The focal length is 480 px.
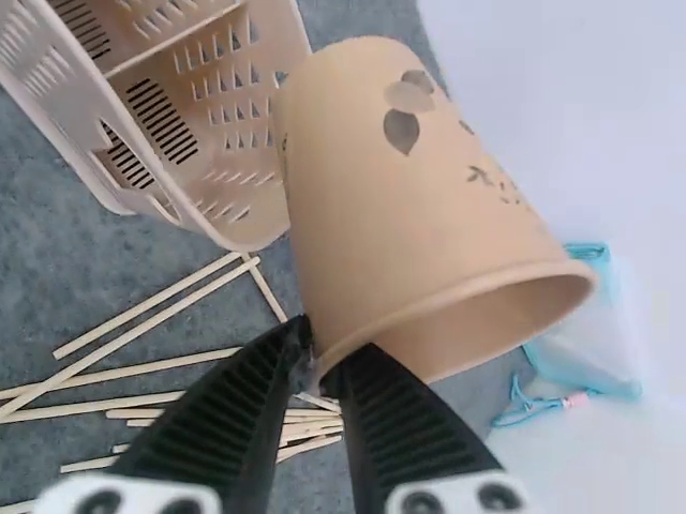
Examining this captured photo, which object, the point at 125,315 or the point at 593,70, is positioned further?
the point at 593,70

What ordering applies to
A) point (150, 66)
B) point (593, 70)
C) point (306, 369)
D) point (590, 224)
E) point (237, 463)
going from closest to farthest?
point (237, 463) < point (306, 369) < point (150, 66) < point (593, 70) < point (590, 224)

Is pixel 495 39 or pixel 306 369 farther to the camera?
pixel 495 39

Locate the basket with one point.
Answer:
[225,192]

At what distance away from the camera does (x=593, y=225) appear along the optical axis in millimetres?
481

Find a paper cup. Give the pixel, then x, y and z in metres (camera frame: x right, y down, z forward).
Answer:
(418, 215), at (0.015, -0.009, 0.108)

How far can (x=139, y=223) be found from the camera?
0.30m

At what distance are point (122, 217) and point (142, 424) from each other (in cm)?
13.4

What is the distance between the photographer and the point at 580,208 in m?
0.48

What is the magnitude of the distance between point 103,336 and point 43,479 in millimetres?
89

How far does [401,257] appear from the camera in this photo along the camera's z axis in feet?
0.34

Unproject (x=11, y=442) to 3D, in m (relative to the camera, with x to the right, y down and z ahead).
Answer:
(-0.193, 0.104, 0.271)

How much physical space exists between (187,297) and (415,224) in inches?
9.98

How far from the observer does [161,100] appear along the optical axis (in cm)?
29.6

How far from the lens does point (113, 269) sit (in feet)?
0.97

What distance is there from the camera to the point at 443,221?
10.6cm

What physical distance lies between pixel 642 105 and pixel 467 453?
0.39 meters

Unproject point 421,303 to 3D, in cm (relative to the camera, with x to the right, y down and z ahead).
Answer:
(1.4, 0.9, 9.9)

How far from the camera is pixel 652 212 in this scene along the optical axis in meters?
0.43
